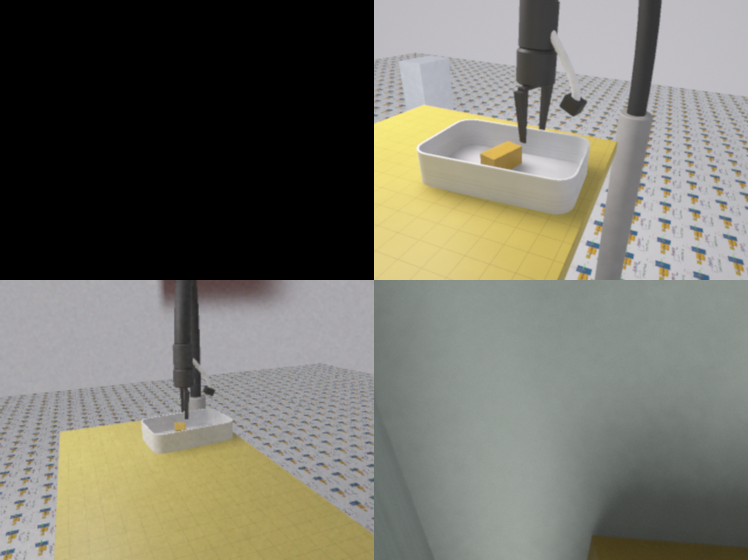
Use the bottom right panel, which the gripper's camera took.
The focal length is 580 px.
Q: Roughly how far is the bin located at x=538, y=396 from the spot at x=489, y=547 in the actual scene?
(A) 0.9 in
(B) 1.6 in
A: (B)
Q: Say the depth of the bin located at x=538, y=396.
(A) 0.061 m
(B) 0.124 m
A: (B)
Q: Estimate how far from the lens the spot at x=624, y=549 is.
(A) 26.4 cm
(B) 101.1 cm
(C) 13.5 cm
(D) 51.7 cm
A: (C)
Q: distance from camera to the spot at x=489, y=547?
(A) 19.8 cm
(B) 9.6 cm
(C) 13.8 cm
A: (C)
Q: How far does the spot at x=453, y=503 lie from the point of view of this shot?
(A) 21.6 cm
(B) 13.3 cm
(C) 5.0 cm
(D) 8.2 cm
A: (B)
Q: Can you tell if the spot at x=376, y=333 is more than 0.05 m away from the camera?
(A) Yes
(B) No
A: (A)
